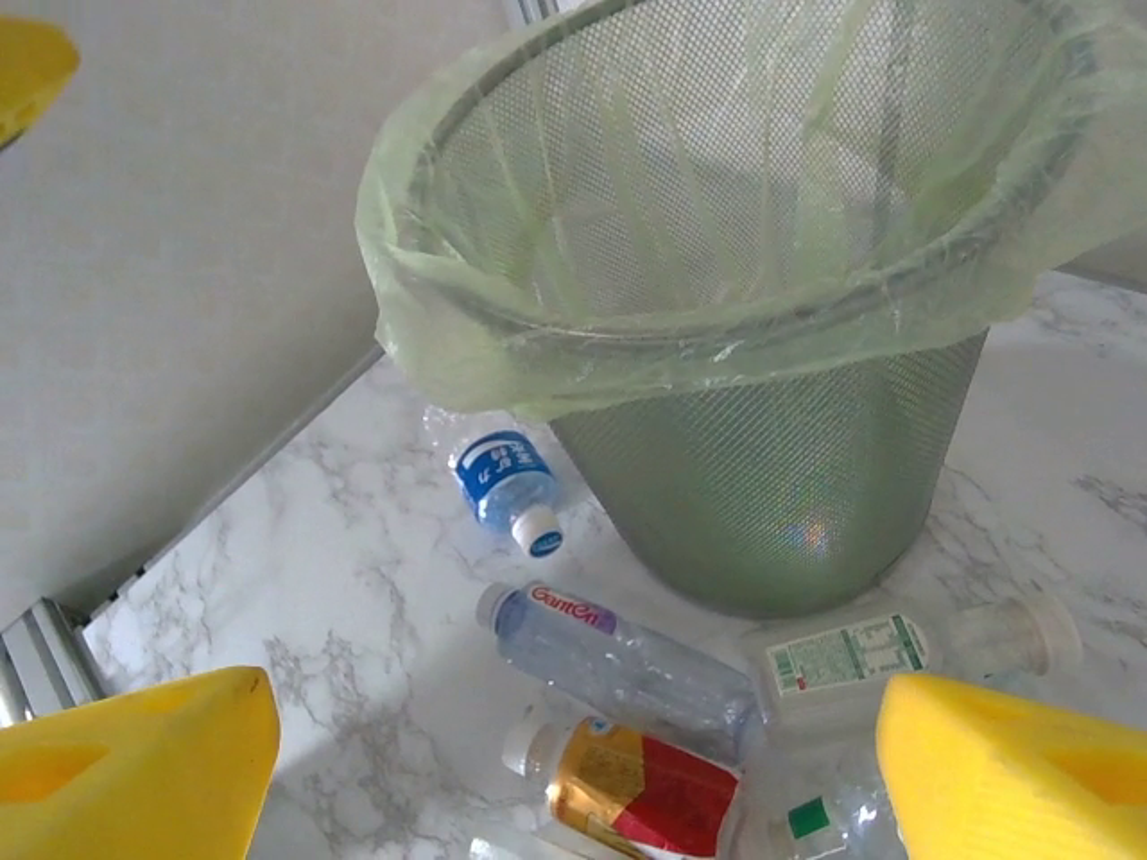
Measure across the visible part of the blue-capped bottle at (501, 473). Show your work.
Physical span: about 6.0 cm
Edges: (463, 495), (538, 454)
Span in the image = sqrt((538 - 463)^2 + (495 - 454)^2) = 85 px
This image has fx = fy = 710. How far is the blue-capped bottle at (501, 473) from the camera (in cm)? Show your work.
Distance = focal length * physical span / span in the image = 710 * 6.0 / 85 = 50.1 cm
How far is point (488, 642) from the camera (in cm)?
48.3
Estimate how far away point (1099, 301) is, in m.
0.503
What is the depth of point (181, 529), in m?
0.706
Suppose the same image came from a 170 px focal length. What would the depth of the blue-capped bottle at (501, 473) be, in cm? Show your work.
Distance = focal length * physical span / span in the image = 170 * 6.0 / 85 = 12.0 cm
